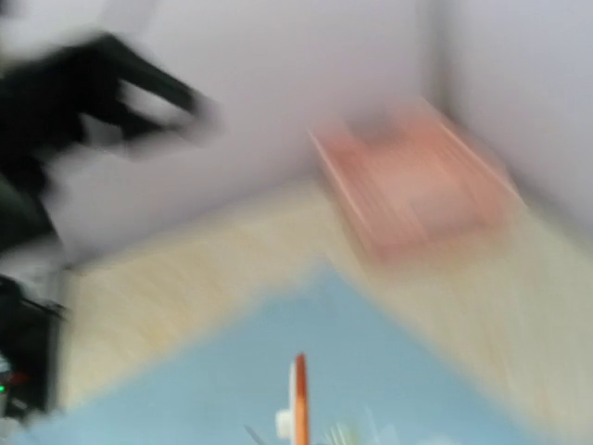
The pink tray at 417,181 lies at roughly 71.9 cm from the camera.
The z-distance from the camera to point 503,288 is 51.5 cm.
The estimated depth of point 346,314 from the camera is 54.0 cm.
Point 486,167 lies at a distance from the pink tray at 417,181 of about 12.3 cm.
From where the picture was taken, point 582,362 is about 41.4 cm away.
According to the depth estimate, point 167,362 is 54.2 cm from the camera.
